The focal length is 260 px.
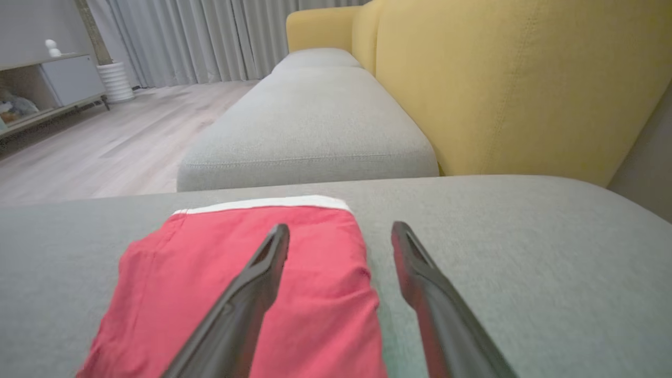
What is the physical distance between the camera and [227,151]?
0.524 metres

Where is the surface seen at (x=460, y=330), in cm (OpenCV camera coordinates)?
(3.1, 3.0, 6.4)

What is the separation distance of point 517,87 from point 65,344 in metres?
0.590

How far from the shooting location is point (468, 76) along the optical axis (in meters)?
0.474

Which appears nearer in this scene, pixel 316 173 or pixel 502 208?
pixel 502 208

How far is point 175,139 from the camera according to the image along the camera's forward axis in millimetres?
1599

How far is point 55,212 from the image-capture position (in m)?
0.324

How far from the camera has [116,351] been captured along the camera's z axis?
133 millimetres

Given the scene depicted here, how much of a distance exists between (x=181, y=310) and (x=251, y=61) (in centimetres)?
362.5

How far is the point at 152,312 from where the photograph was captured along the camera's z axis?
0.147 meters

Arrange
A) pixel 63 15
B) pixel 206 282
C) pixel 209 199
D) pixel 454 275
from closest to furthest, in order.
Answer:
pixel 206 282
pixel 454 275
pixel 209 199
pixel 63 15

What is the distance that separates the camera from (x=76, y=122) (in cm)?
207.8

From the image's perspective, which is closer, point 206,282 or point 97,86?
point 206,282

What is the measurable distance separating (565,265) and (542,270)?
0.025 metres

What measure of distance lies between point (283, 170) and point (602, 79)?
1.768 ft

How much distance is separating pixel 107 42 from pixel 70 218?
3681mm

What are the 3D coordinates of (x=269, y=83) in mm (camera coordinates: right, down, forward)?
(-266, -500, 1016)

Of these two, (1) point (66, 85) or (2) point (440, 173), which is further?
(1) point (66, 85)

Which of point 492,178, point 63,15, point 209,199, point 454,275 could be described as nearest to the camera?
point 454,275

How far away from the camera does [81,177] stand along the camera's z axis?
123.7 cm

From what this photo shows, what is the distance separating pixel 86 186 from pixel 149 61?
2726 mm

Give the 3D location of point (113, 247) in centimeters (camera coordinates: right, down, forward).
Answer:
(-21.7, 3.6, 24.6)

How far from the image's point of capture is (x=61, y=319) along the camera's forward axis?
0.179 meters
